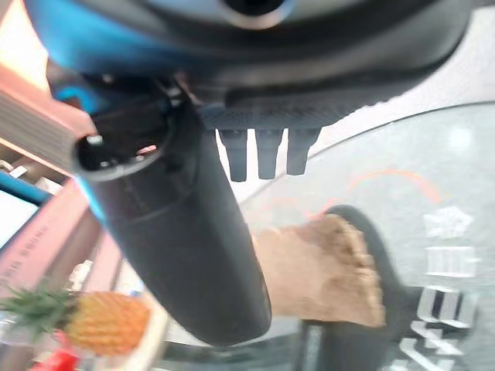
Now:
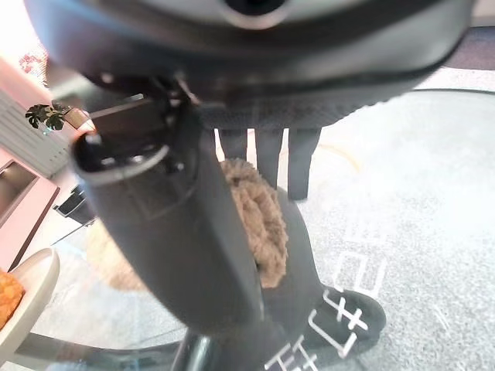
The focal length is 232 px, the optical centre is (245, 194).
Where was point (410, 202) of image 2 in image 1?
out of view
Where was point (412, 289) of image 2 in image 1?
out of view
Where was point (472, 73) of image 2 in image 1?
out of view
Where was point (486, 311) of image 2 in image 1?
out of view
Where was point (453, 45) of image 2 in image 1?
on the gripper
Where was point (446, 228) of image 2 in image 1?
out of view
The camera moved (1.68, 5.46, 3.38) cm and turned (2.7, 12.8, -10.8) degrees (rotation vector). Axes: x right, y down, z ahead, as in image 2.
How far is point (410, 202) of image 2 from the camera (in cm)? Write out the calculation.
Same point in image 1: out of view, so can't triangulate
Estimated depth ≈ 51.5 cm
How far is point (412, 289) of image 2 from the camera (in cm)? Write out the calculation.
Same point in image 1: out of view, so can't triangulate
Estimated depth ≈ 40.8 cm
